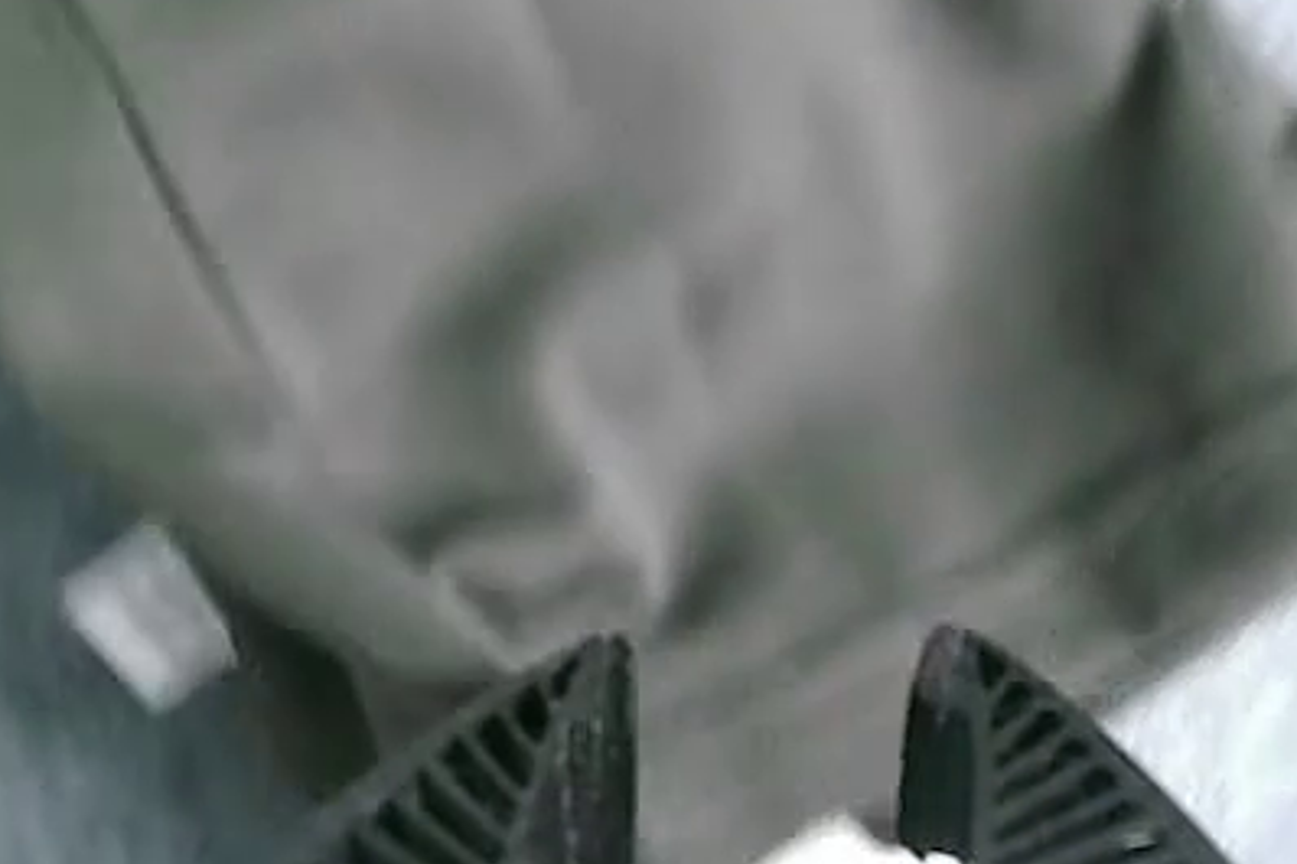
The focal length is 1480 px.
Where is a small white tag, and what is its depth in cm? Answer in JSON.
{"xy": [145, 611], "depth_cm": 18.0}
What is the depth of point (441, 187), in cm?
18.6
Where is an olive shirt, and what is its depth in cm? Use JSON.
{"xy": [637, 128], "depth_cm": 19.8}
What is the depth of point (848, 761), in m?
0.192
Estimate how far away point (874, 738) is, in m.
0.194
